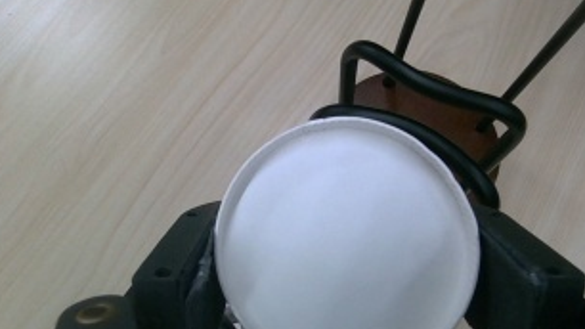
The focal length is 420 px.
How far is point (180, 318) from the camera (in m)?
0.07
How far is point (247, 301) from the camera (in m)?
0.08
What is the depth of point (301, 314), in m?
0.08
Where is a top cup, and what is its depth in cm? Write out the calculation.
Pixel: (350, 263)
Opposite edges: (229, 307), (462, 190)
Apparent span = √((462 - 229)² + (307 - 190)²) = 261 px
Physical span ≈ 5.2 cm
Distance = focal length × physical span / apparent span = 420 × 5.2 / 261 = 8.4 cm
